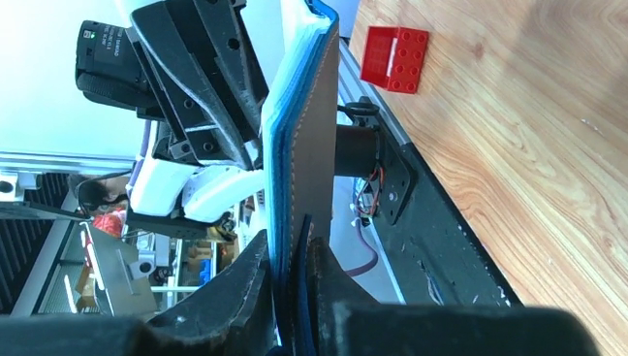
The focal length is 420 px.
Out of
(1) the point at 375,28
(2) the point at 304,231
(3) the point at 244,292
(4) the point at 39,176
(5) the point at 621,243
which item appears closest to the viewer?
(3) the point at 244,292

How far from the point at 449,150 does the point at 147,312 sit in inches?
30.21

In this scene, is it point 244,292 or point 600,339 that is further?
point 600,339

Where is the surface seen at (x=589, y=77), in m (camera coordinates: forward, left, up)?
(0.240, -0.159, 0.058)

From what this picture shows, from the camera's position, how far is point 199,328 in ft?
0.219

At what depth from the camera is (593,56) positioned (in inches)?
9.43

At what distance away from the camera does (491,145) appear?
0.320m

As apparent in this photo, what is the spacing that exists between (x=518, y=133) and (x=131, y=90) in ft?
0.986

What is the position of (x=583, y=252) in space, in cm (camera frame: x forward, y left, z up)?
(23.5, -15.4, -4.3)

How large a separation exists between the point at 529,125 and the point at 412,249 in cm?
18.2

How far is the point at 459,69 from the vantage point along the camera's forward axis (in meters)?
0.371

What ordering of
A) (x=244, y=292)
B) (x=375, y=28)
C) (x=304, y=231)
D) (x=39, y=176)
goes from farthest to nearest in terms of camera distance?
(x=39, y=176) > (x=375, y=28) > (x=304, y=231) > (x=244, y=292)

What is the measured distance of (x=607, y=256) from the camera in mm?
221

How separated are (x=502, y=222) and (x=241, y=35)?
223 millimetres

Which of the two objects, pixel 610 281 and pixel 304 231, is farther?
pixel 610 281

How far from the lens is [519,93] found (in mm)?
295

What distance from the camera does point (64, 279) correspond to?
4351mm

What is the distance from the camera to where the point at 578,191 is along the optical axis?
0.242 meters

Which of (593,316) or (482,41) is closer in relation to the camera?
(593,316)

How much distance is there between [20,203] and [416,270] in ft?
2.456

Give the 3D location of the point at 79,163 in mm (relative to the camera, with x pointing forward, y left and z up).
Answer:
(793, 451, 28)

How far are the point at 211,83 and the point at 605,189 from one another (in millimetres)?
229

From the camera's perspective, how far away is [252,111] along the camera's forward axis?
0.784 ft
